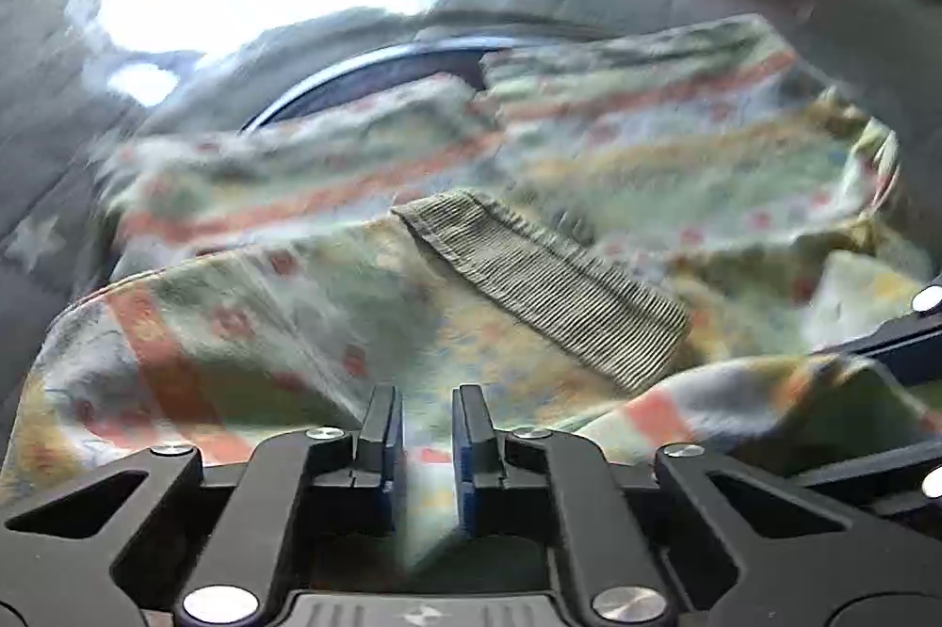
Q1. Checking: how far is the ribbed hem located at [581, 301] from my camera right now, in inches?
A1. 8.3 in

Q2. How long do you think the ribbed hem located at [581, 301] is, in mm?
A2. 95 mm

